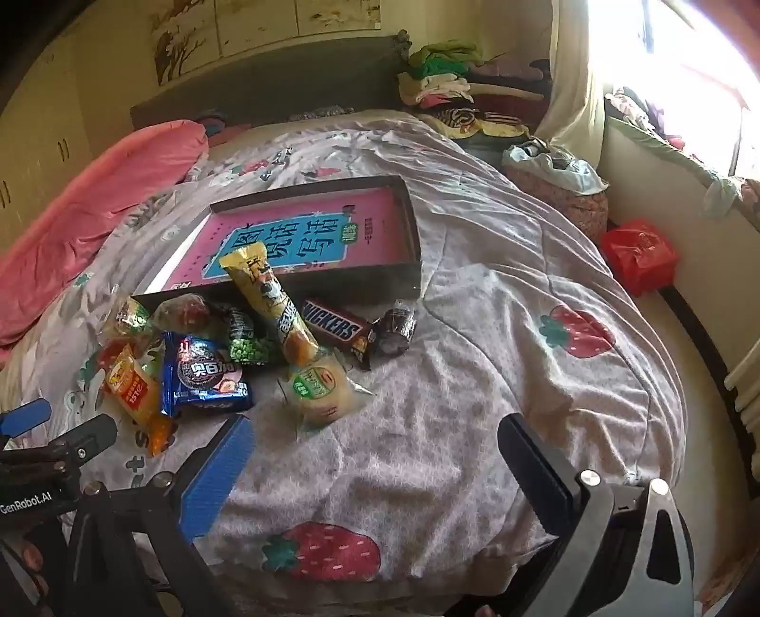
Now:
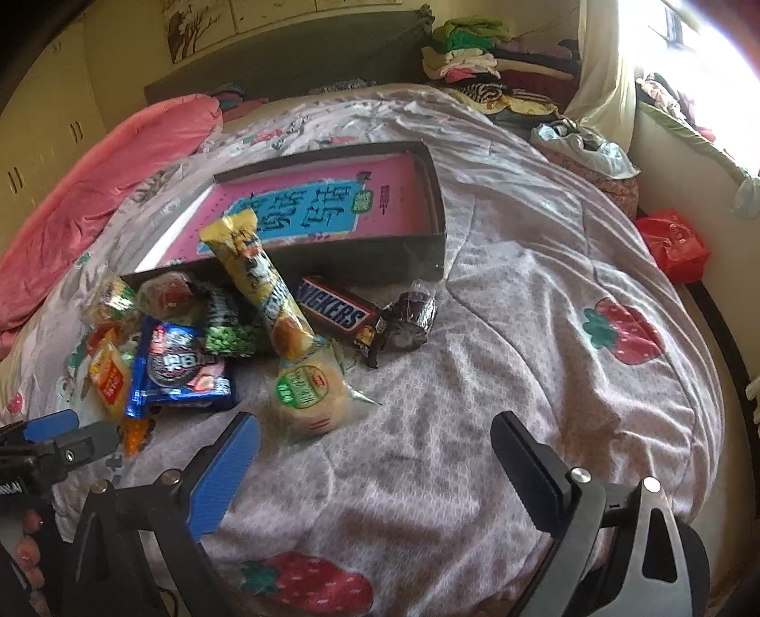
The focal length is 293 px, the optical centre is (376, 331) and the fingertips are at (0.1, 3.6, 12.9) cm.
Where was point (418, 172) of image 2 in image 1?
[396, 205]
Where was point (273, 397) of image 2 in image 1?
[289, 394]
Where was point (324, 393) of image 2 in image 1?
[332, 387]
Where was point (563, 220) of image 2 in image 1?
[523, 243]
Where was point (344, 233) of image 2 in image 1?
[336, 261]
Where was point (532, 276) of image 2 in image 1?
[495, 292]
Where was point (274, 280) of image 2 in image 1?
[285, 301]
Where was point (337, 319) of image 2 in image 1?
[337, 332]
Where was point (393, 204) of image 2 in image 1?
[376, 235]
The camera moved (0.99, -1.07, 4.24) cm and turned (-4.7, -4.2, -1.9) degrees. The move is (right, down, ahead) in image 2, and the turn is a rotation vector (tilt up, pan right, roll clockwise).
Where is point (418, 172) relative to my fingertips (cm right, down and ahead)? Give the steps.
Same point in image 1: (396, 205)
Lens distortion: too large to triangulate
Estimated depth ~ 28.3 cm
Right of the camera ~ 4.5 cm
Down from the camera ~ -17.4 cm
Offset = (right, down, depth) - fingertips = (4.5, -17.4, 28.3) - (0.1, 3.6, 12.9) = (4.4, -21.0, 15.4) cm
If I closed now, would that point be between the fingertips? no
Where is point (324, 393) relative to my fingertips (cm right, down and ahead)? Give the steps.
Same point in image 1: (332, 387)
Lens distortion: small
Corrected for the turn = (332, 387) rotated by (4.7, 4.2, 1.9) degrees = (353, 361)
Shift in y = 361 - 393 = -32 px
Pixels from centre = 361 - 331 = 30 px
Depth = (focal length * move down - pixels from centre * move ahead) / shift = (293 * (-1.07) - 30 * 4.24) / (-32) = (-313.51 - 127.2) / (-32) = -440.71 / (-32) = 13.8 cm
Right of the camera = (x - centre x) * depth / focal length = (324 - 376) * 13.8 / 293 = -2.4 cm
Down from the camera = (y - centre y) * depth / focal length = (393 - 331) * 13.8 / 293 = 2.9 cm
Offset = (right, down, depth) - fingertips = (-2.4, 2.9, 13.8) - (0.1, 3.6, 12.9) = (-2.5, -0.7, 0.9) cm
If I closed now, would that point be between the fingertips? maybe
